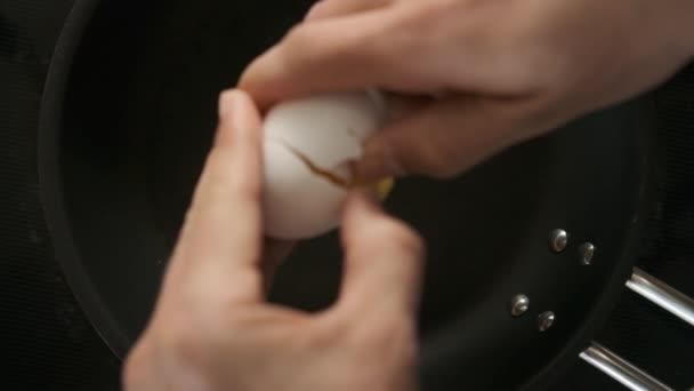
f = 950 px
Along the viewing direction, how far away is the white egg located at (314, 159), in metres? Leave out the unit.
0.318
